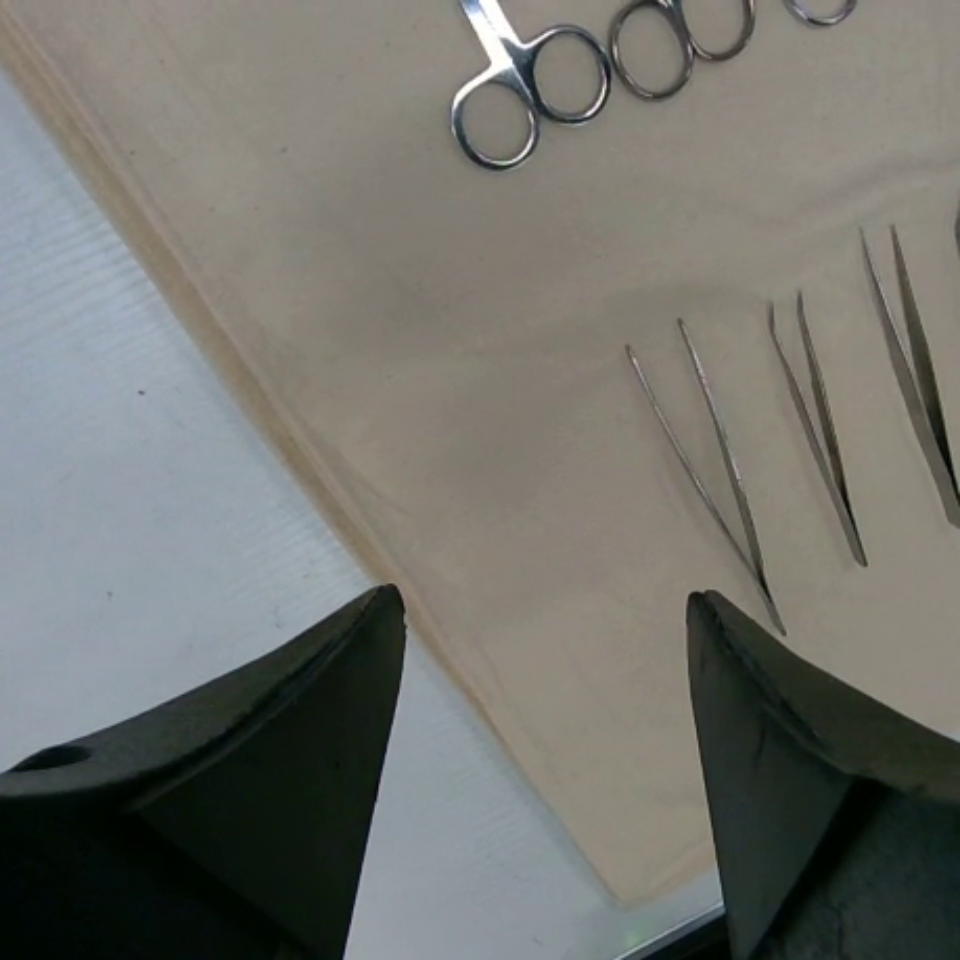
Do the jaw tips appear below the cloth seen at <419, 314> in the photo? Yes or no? Yes.
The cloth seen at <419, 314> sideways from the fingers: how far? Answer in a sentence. To line the gripper up with the cloth, it needs to move 4.9 cm left.
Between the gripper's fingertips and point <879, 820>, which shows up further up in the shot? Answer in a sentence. The gripper's fingertips are further up in the shot.
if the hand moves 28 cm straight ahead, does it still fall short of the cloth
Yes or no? no
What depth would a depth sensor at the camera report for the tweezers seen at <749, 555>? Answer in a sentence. Relative to the camera, the tweezers seen at <749, 555> sit at a depth of 33.2 cm.
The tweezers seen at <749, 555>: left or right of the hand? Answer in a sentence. For alignment with the tweezers seen at <749, 555>, the direction of travel is right.
